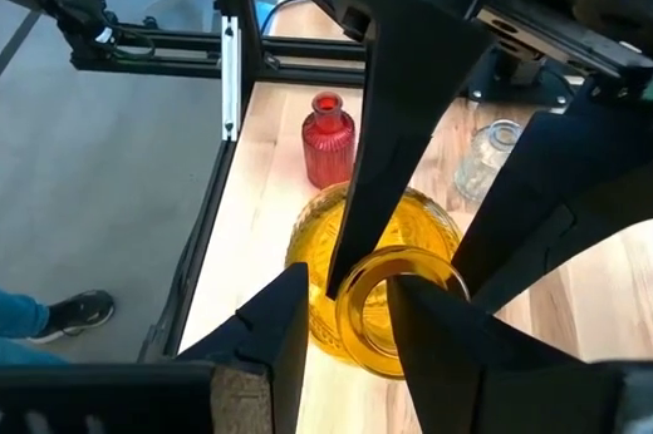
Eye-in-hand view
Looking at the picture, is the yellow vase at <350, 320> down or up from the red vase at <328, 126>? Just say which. Down.
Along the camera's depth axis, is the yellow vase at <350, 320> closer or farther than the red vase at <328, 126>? Closer.
